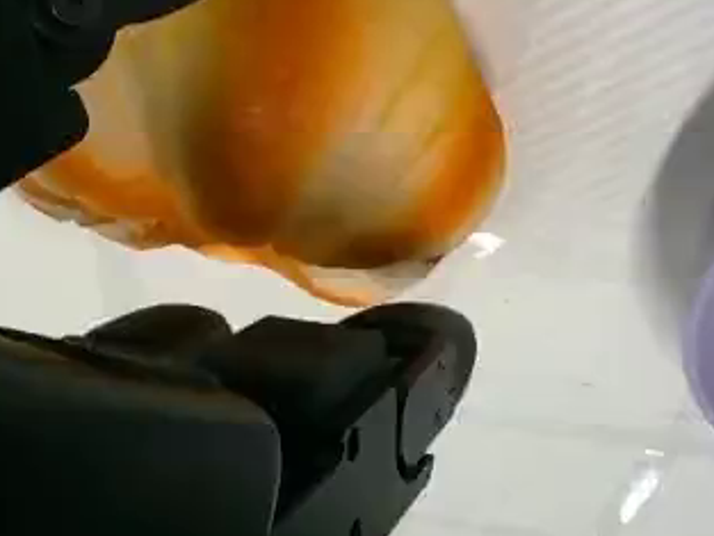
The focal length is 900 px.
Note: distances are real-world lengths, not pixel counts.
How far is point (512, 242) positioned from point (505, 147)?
0.034 m

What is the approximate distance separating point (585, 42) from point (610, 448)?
17.1 centimetres

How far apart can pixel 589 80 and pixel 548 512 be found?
0.214m

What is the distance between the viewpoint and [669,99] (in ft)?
0.602

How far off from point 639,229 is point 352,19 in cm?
9.9

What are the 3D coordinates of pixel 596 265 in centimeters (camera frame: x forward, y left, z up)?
(22.9, -6.0, 0.1)

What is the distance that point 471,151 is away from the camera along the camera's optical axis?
0.571ft

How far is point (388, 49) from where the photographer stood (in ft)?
0.514

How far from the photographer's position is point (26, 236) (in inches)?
9.73

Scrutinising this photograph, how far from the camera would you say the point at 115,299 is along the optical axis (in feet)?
0.879

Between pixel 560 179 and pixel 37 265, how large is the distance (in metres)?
0.150

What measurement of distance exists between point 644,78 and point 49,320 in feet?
0.636

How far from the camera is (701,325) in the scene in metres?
0.203

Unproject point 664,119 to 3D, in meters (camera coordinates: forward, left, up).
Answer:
(0.188, -0.064, 0.031)

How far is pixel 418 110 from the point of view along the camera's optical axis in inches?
6.42

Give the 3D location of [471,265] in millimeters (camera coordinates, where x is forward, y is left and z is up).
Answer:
(234, -29, 1)

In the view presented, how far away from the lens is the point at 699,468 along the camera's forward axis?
0.309 m

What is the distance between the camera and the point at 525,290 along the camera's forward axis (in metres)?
0.241
